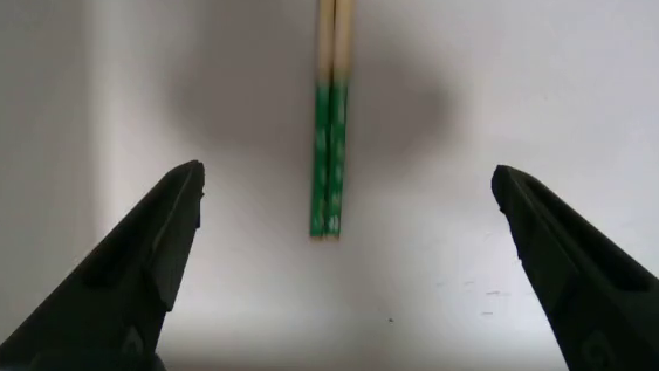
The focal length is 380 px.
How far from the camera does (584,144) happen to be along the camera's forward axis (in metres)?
0.180

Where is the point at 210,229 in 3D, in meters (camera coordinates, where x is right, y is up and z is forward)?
(-0.060, -0.023, 0.192)

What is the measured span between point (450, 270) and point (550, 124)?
85 mm

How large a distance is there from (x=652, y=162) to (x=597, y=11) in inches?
2.99

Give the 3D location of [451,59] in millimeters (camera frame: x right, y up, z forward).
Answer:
(55, 57, 173)

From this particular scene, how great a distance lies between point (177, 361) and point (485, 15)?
0.759 ft

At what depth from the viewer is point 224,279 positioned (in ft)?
0.648

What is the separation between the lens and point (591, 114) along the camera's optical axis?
177 millimetres

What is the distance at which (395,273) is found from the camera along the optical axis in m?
0.198

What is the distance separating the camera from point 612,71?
173mm

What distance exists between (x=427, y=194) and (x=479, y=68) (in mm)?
63

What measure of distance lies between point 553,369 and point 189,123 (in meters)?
0.227

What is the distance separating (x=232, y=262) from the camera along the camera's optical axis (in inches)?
7.72

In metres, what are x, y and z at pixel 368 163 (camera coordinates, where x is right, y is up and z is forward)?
(0.019, 0.011, 0.184)

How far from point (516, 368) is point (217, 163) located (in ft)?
0.619

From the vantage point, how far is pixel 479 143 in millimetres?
182

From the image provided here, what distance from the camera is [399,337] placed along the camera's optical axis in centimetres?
20.3

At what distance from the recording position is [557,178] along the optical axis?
183mm
